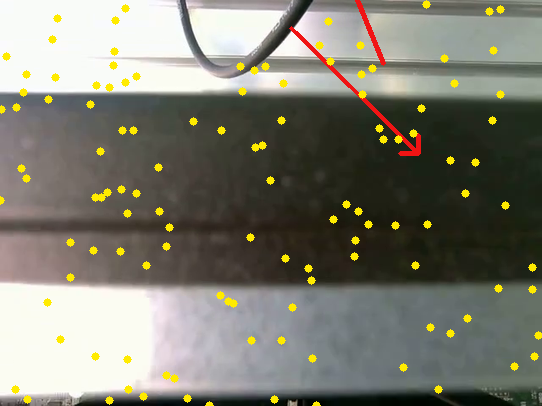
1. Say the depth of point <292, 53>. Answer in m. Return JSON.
{"value_m": 0.214}
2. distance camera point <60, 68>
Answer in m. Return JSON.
{"value_m": 0.210}
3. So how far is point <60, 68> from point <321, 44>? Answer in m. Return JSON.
{"value_m": 0.166}
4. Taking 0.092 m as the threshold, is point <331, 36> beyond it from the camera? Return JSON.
{"value": true}
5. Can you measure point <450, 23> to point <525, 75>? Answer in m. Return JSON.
{"value_m": 0.061}
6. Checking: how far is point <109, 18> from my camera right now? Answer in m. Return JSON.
{"value_m": 0.207}
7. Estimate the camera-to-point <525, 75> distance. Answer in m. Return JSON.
{"value_m": 0.220}
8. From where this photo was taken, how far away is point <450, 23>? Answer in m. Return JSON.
{"value_m": 0.216}
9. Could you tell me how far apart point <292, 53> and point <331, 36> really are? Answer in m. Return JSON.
{"value_m": 0.027}
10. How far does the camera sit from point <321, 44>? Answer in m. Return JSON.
{"value_m": 0.214}
